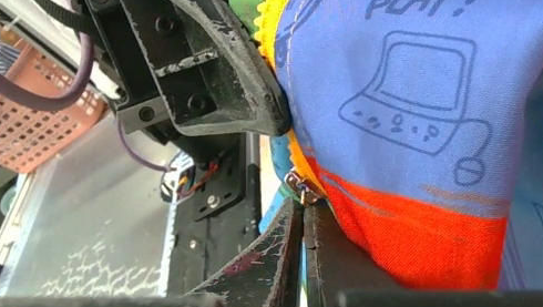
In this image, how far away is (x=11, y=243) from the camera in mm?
857

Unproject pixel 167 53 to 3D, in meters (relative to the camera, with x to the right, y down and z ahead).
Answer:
(-0.036, -0.035, 0.173)

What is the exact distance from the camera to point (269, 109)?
12.0 cm

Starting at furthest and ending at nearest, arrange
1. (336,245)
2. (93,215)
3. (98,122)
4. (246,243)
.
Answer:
(98,122) > (93,215) > (246,243) > (336,245)

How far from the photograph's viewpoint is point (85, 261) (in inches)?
25.77

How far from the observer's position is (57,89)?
88.8 cm

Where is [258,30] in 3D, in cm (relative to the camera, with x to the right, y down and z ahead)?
(-0.3, -3.2, 12.6)

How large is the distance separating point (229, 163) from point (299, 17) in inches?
17.97

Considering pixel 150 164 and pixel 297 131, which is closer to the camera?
pixel 297 131

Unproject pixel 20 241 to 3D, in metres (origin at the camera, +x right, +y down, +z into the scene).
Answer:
(-0.412, 0.144, 0.839)

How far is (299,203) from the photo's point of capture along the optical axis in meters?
0.136

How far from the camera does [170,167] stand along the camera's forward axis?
652mm

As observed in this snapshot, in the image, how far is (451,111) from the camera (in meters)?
0.082

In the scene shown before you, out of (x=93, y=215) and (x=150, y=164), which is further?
(x=93, y=215)

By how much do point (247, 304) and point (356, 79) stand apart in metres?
0.050

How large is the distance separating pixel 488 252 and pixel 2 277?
33.97 inches

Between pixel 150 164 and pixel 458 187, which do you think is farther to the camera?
pixel 150 164

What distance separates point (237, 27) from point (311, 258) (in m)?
0.066

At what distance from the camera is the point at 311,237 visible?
0.109 metres

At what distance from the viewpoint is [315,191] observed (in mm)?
126

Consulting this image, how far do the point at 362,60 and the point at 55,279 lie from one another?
68.4 centimetres

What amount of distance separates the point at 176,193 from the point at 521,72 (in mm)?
555

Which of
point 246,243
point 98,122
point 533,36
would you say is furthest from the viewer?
point 98,122
